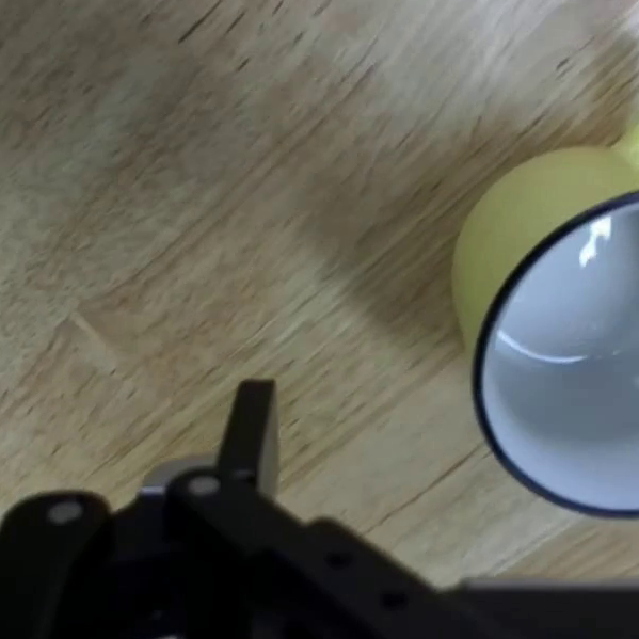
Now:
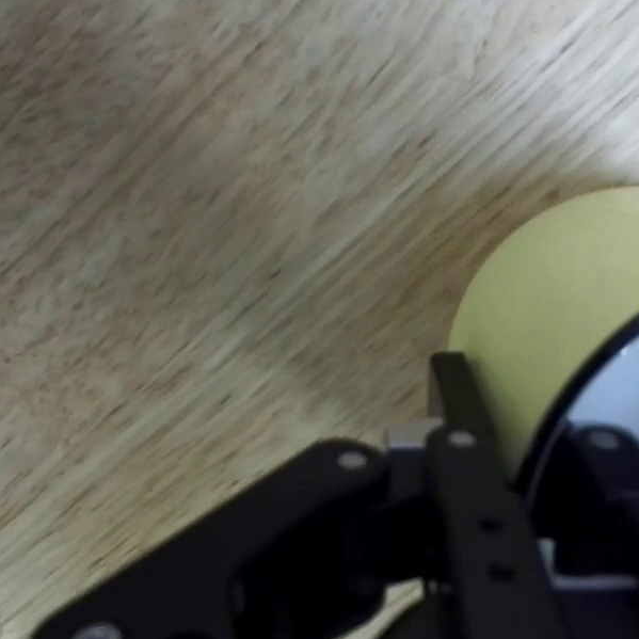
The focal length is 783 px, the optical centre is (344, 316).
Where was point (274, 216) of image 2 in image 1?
[328, 237]
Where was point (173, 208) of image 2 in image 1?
[257, 232]
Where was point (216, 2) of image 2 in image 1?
[292, 92]
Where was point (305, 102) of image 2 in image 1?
[352, 160]
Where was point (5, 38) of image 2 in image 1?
[144, 116]
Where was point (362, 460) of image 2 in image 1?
on the gripper
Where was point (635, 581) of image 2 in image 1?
on the gripper
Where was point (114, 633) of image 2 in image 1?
on the gripper
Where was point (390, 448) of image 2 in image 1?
on the gripper
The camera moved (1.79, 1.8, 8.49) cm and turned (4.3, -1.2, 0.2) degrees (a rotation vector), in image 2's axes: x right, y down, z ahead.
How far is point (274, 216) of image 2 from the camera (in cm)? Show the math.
In image 1: (328, 237)
Lens distortion: small
With the camera's turn undone = (328, 237) rotated by (-4.3, 1.2, -0.2) degrees = (344, 296)
Shift in y = 296 - 216 = 80 px
Pixels from centre = 296 - 316 = -20 px
Depth = (focal length × move down - pixels from centre × move ahead) / shift = (783 × 1.8 - (-20) × 8.49) / 80 = (1409.4 - (-169.8)) / 80 = 1579.2 / 80 = 19.7 cm
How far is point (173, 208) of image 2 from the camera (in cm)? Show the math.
In image 1: (257, 232)
Lens distortion: small
With the camera's turn undone = (257, 232) rotated by (-4.3, 1.2, -0.2) degrees = (274, 291)
Shift in x = 274 - 173 = 101 px
Pixels from centre = 274 - 344 = -70 px
Depth = (focal length × move right - pixels from centre × move ahead) / shift = (783 × 1.79 - (-70) × 8.49) / 101 = (1401.57 - (-594.3)) / 101 = 1995.87 / 101 = 19.8 cm
